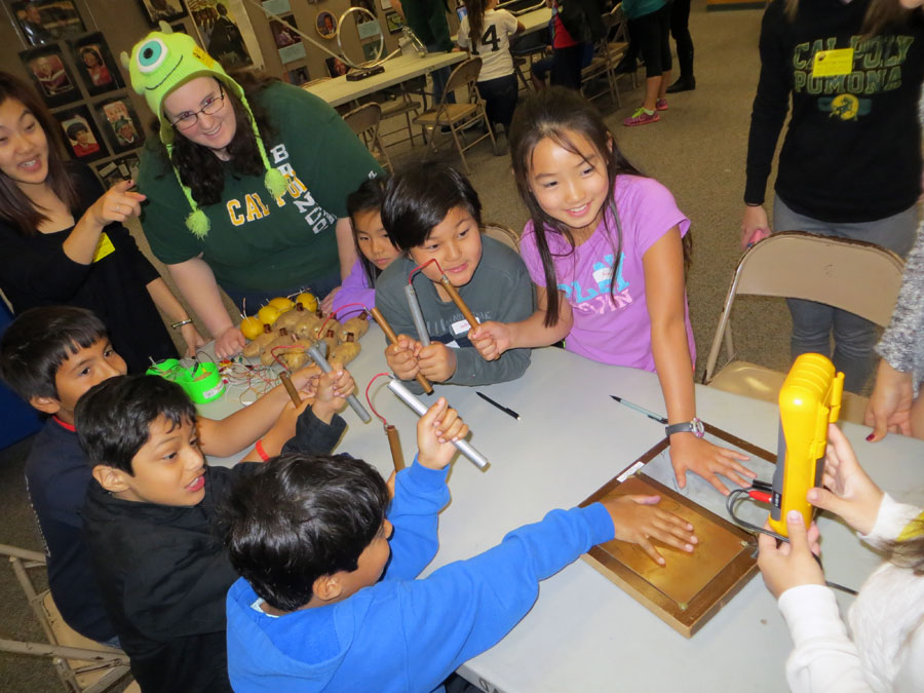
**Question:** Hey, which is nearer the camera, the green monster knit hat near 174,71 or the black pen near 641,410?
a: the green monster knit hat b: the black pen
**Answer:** b

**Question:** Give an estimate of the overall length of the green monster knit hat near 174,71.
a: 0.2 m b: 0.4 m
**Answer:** b

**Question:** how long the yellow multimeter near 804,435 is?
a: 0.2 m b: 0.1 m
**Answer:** a

